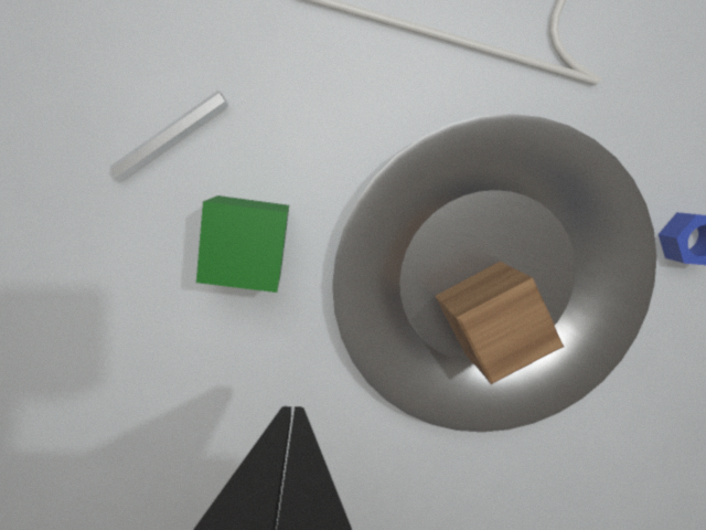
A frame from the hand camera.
| forward end effector travel left to the plate at [475, 223] | 9.5 centimeters. |
| lateral correction for the nut at [705, 241] | Right by 21.5 centimeters. |
| gripper-frame up/down to the nut at [705, 241] | Up by 4.6 centimeters. |
| Vertical direction from the gripper axis to the plate at [475, 223] in wrist view | Up. |
| EE-frame delta to point [351, 162] | Right by 2.4 centimeters, up by 8.7 centimeters and forward by 9.5 centimeters. |
| the driver bit at [169, 136] horizontal offset from tool tip | Left by 6.5 centimeters. |
| jaw alignment to the cube at [500, 320] | Right by 9.2 centimeters and up by 1.5 centimeters. |
| fingertip distance (point [413, 236]) | 11.9 centimeters. |
